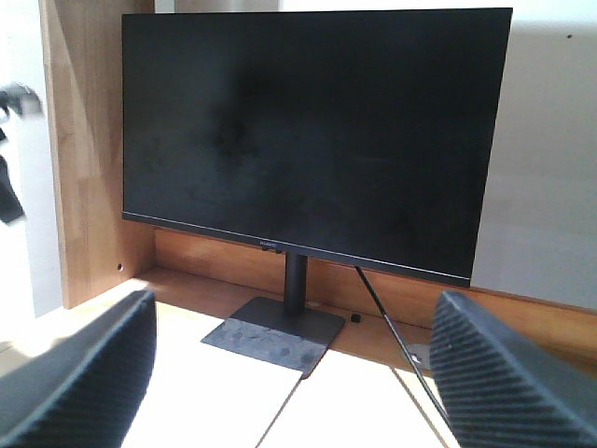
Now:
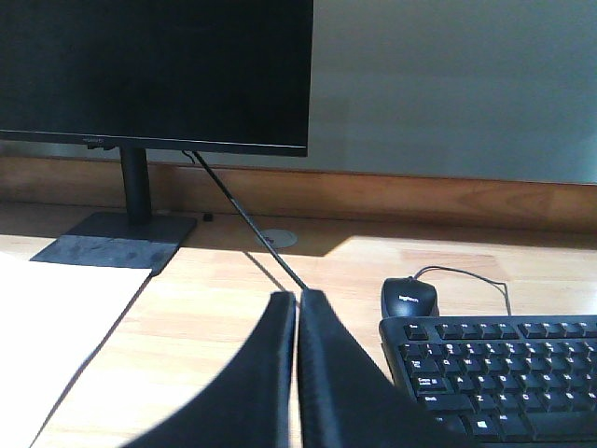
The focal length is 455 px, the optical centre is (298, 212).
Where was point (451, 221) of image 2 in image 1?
out of view
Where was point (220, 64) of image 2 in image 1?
[390, 191]
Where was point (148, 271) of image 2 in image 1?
[299, 374]
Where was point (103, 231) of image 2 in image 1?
[261, 320]
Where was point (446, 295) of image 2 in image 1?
out of view
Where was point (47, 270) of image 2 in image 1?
[213, 356]
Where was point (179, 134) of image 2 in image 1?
[342, 248]
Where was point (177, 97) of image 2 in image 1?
[345, 215]
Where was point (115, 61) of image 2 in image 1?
[296, 179]
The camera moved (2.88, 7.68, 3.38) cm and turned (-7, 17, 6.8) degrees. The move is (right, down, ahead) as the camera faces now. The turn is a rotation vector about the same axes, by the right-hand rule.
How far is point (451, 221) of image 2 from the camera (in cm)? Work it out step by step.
In image 1: out of view, so can't triangulate
Estimated depth ≈ 74.6 cm
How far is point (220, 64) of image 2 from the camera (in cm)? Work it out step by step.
In image 1: (390, 191)
Lens distortion: small
Corrected for the turn = (390, 191) rotated by (7, -17, -6.8) degrees = (248, 132)
Shift in y = 132 - 64 = 68 px
Pixels from centre = 132 - 212 = -80 px
Depth = (focal length × move down - pixels from centre × move ahead) / shift = (455 × 7.68 - (-80) × 3.38) / 68 = (3494.4 - (-270.4)) / 68 = 3764.8 / 68 = 55.4 cm
